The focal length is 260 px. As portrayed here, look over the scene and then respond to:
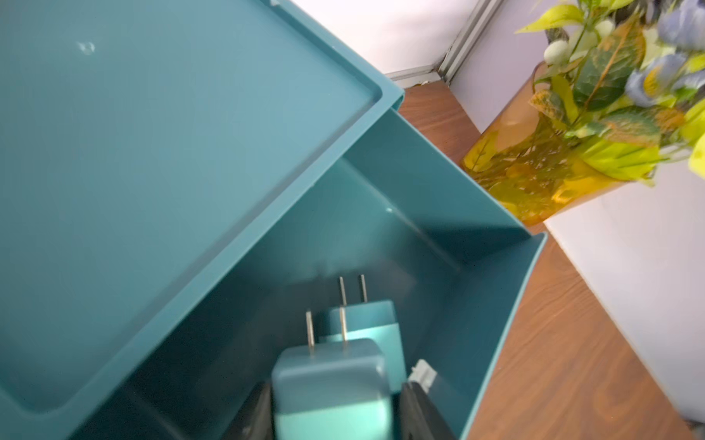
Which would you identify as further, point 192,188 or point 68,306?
point 192,188

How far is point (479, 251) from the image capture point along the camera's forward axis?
0.608 ft

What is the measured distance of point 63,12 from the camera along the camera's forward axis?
0.346ft

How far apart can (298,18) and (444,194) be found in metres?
0.125

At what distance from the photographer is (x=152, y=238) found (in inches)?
3.26

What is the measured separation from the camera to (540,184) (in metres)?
0.315

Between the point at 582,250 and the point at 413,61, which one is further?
the point at 413,61

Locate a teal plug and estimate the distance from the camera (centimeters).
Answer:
(328, 373), 7.9 centimeters

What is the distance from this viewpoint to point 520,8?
41.0 centimetres

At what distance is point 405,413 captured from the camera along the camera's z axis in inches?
3.27

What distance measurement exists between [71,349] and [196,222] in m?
0.044

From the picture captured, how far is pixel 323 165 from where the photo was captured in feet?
0.348

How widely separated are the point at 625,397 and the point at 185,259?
0.564 meters

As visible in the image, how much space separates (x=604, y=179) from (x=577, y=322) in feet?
0.792

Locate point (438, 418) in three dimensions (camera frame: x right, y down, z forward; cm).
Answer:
(2.4, 5.3, 7.3)

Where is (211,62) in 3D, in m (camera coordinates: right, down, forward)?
(-0.063, -0.066, 0.117)

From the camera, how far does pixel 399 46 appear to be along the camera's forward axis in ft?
1.466

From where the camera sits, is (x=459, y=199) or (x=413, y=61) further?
(x=413, y=61)
